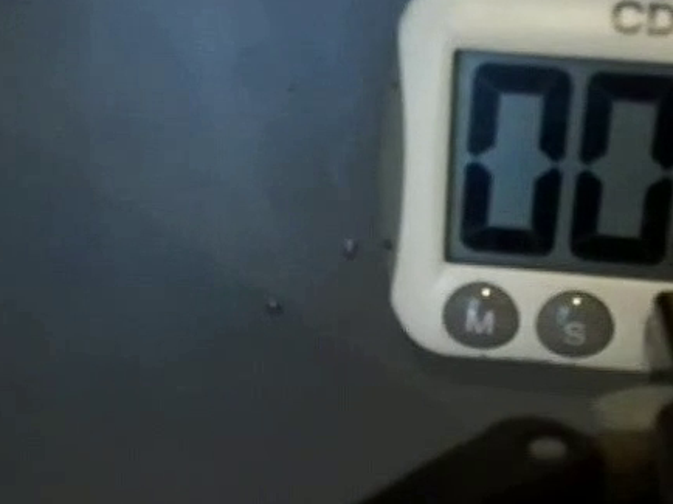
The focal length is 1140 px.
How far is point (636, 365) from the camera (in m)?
0.18
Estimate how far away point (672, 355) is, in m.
0.15
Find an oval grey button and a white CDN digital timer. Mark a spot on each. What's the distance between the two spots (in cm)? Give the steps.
Oval grey button: pixel (572, 324), depth ≈ 18.0 cm
White CDN digital timer: pixel (662, 127), depth ≈ 17.0 cm
Difference across the image ≈ 3.3 cm
Depth difference = 18.0 - 17.0 = 1.0 cm
Total distance = √(difference across the image² + depth difference²) = √(3.3² + 1.0²) = 3.4 cm
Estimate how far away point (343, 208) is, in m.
0.20
